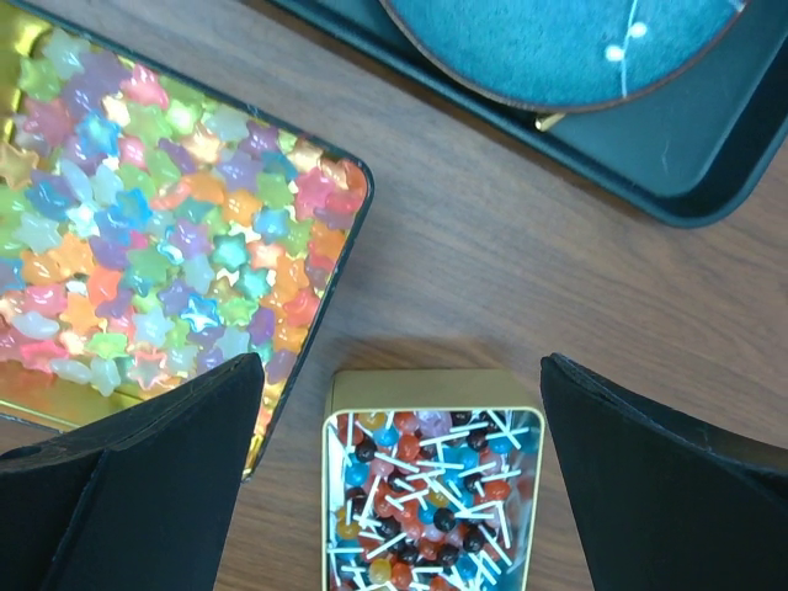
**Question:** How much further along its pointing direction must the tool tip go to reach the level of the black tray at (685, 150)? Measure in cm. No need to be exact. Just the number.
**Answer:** 16

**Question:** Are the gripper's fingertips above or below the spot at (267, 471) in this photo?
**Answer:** above

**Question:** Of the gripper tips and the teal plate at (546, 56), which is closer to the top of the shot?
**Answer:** the teal plate at (546, 56)

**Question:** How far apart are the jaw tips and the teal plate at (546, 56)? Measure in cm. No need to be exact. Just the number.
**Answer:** 18

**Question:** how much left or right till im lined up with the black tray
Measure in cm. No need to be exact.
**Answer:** 16 right

